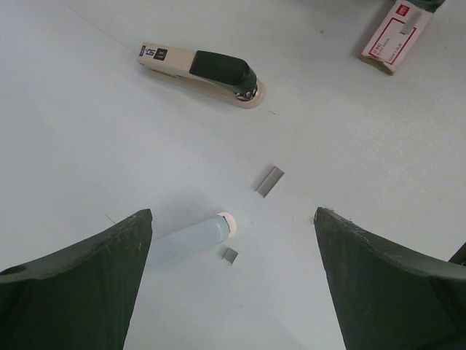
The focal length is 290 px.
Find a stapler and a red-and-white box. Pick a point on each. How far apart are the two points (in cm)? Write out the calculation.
Stapler: pixel (223, 76), depth ≈ 26.8 cm
Red-and-white box: pixel (405, 22), depth ≈ 28.9 cm
Gap across the image ≈ 19.6 cm
Depth gap = 28.9 - 26.8 = 2.1 cm
Distance = sqrt(gap across the image^2 + depth gap^2) = sqrt(19.6^2 + 2.1^2) = 19.7 cm
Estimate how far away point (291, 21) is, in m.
0.315
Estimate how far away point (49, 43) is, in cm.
38.3
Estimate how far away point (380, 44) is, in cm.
29.5
